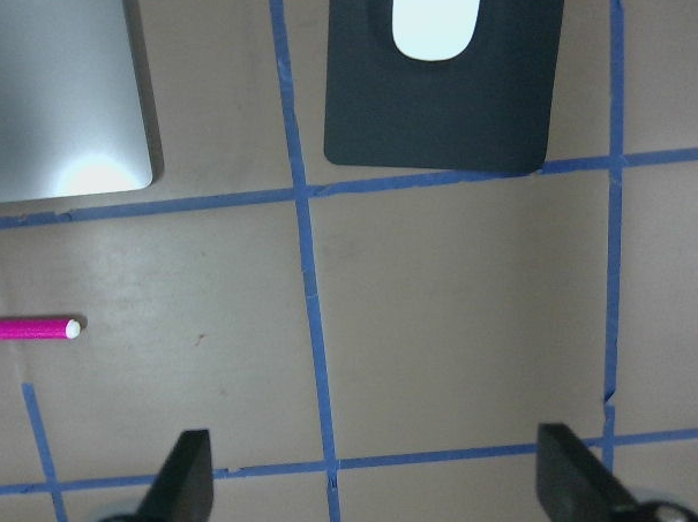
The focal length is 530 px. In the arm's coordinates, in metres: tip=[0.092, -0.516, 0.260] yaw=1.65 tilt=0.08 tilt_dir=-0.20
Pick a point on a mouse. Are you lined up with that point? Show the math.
Mouse: at (435, 0)
Going straight down, the gripper lands at: (354, 261)
Gap right in the image ≈ 0.059 m
Gap up in the image ≈ 0.191 m
Image right, in the arm's axes = (cos(yaw), sin(yaw)) = (cos(1.65), sin(1.65)) = (-0.079, 0.997)
Image up, in the arm's axes = (-sin(yaw), cos(yaw)) = (-0.997, -0.079)
Move = gap right × image right + gap up × image up = 0.059 × (-0.079, 0.997) + 0.191 × (-0.997, -0.079) = (-0.195, 0.044) m
Goal = tip + move = (0.092, -0.516) + (-0.195, 0.044) = (-0.103, -0.472) m
Distance to move = √((-0.195)² + 0.044²) = 0.200 m
Lined up (within 0.02 m)? 0.200 ≥ 0.02, so no
